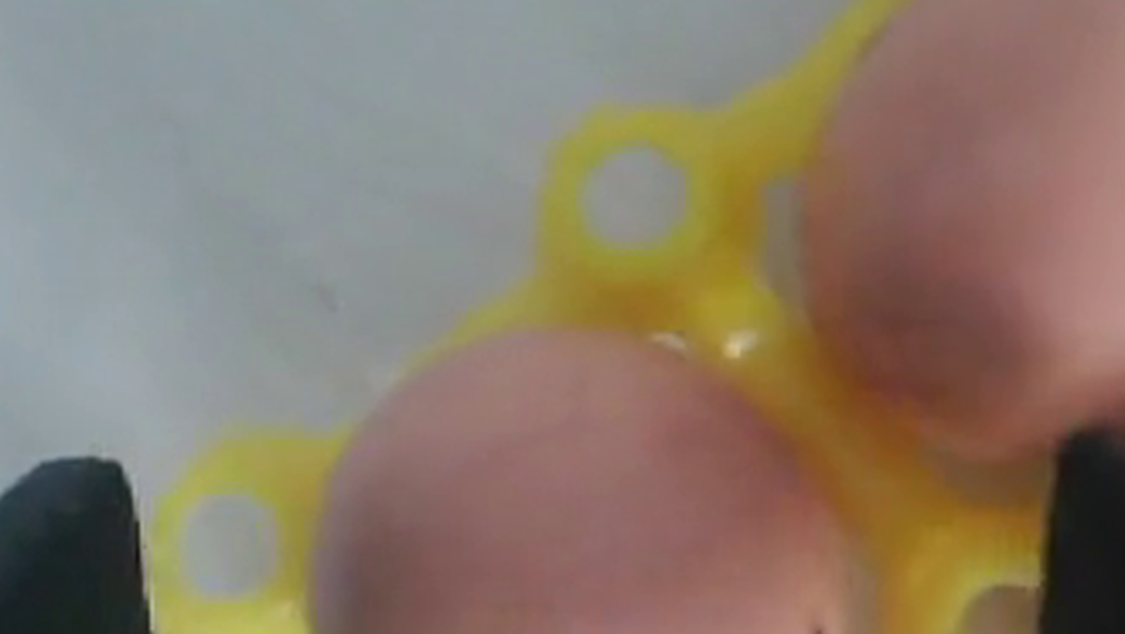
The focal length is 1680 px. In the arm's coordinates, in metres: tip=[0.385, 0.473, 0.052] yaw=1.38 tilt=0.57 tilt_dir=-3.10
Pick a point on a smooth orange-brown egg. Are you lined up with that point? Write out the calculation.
Smooth orange-brown egg: pixel (581, 591)
Going straight down, the gripper lands at: (596, 569)
Offset right in the picture ~ -0.002 m
Offset up in the picture ~ -0.001 m
Picture right, in the arm's axes = (cos(yaw), sin(yaw)) = (cos(1.38), sin(1.38)) = (0.190, 0.982)
Picture up, in the arm's axes = (-sin(yaw), cos(yaw)) = (-0.982, 0.190)
Move = offset right * picture right + offset up * picture up = -0.002 * (0.190, 0.982) + (-0.001) * (-0.982, 0.190) = (0.001, -0.002) m
Target = tip + move = (0.385, 0.473) + (0.001, -0.002) = (0.386, 0.471) m
Length of the move = sqrt(0.001**2 + (-0.002)**2) = 0.002 m
Lined up (within 0.02 m)? 0.002 < 0.02, so yes
